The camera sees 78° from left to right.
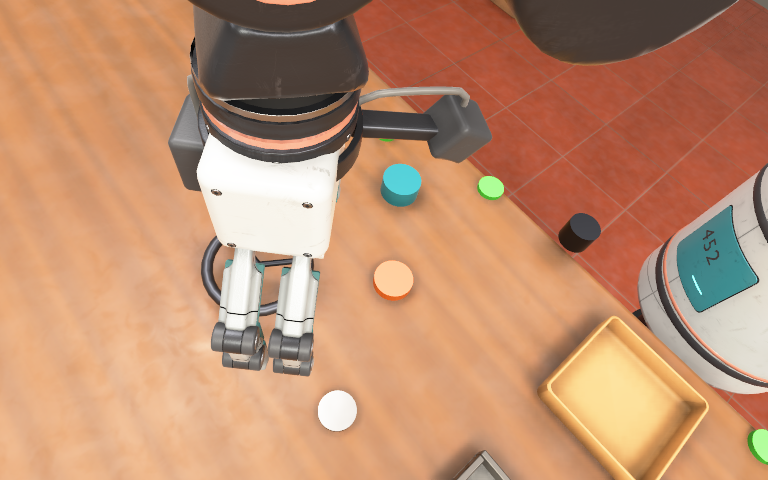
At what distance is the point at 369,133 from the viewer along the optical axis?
0.214 meters

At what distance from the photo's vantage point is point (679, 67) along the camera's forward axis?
235.0 cm

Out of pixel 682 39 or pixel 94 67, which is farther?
pixel 682 39

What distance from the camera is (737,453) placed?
58.6 cm

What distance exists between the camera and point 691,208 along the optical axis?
6.211ft

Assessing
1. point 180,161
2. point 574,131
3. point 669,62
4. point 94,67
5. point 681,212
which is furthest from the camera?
point 669,62

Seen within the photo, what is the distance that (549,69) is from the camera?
2200 mm

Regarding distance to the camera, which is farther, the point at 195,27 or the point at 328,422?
the point at 328,422

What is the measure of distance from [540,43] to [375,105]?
673mm

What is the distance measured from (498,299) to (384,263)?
0.535 feet

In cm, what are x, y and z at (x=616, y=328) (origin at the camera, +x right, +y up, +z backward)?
(30.7, -11.7, -62.7)

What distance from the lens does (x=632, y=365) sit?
62.1 centimetres

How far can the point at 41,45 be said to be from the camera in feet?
2.482

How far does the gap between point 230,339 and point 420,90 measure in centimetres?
14.8

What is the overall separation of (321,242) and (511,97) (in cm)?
204.1

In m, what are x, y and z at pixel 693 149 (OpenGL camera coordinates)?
(1.345, 0.393, -2.067)

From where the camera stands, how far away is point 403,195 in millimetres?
674

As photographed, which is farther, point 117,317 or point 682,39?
point 682,39

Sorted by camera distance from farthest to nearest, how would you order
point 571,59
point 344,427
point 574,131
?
point 574,131 → point 344,427 → point 571,59

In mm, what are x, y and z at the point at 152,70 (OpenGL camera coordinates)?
(-371, 272, -763)

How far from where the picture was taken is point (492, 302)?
642 millimetres

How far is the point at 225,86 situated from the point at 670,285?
2.684 feet

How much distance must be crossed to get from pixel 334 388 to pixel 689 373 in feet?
1.538
